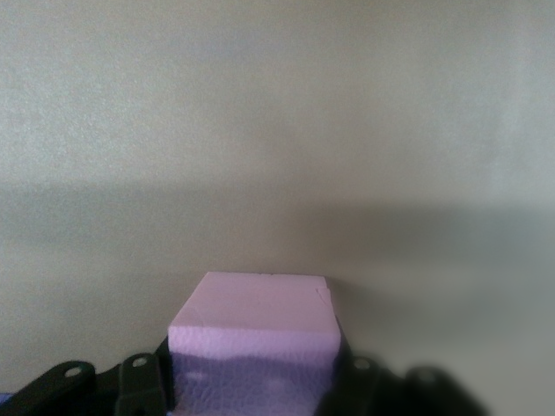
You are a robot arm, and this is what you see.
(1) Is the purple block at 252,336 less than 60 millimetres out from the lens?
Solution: no
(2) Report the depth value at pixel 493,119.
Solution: around 168 millimetres
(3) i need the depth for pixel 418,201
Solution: around 171 millimetres
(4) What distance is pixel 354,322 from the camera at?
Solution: around 177 millimetres
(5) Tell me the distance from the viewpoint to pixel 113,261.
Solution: around 174 millimetres
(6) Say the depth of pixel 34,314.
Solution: around 176 millimetres
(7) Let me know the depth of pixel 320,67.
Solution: around 165 millimetres
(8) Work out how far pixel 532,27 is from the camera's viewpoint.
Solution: around 164 millimetres
